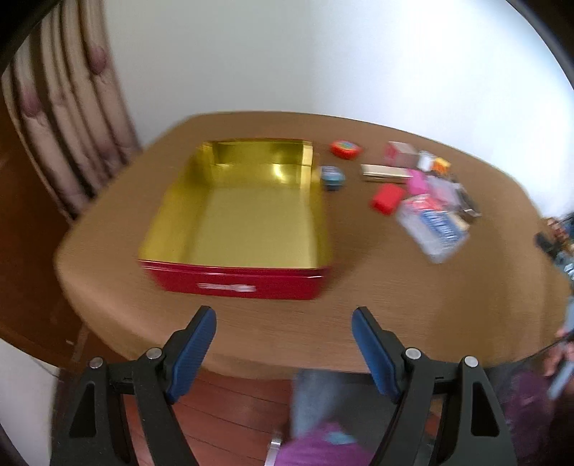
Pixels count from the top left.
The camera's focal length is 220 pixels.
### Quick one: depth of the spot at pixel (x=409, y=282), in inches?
8.9in

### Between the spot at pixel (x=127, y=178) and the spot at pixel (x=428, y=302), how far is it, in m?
0.579m

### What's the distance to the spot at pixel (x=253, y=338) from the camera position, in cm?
19.4cm

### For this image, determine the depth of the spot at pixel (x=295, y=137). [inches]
17.5in

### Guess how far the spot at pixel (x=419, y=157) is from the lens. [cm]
36.0cm

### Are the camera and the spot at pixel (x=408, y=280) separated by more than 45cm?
No

